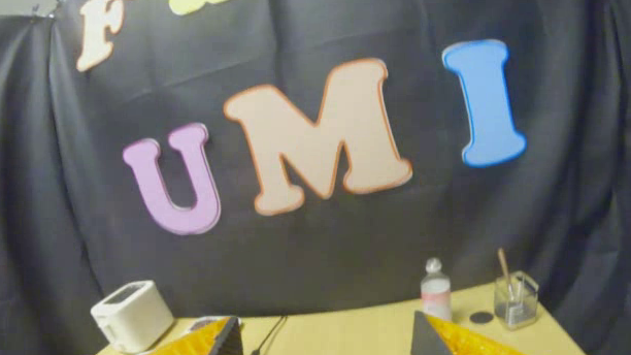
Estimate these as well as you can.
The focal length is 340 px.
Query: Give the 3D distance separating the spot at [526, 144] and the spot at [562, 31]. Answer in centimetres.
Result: 34.6cm
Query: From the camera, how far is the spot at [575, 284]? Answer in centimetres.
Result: 66.5cm
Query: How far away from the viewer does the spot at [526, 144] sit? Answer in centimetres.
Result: 63.1cm
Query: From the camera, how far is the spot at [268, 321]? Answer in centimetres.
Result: 77.6cm
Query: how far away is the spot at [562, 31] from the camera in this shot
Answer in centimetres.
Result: 55.6cm
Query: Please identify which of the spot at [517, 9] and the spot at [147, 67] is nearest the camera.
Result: the spot at [517, 9]
